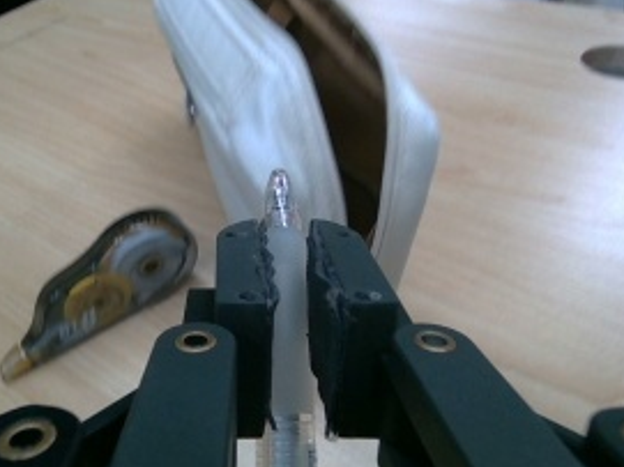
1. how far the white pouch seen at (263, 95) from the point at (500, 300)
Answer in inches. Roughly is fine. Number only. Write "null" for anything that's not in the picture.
6
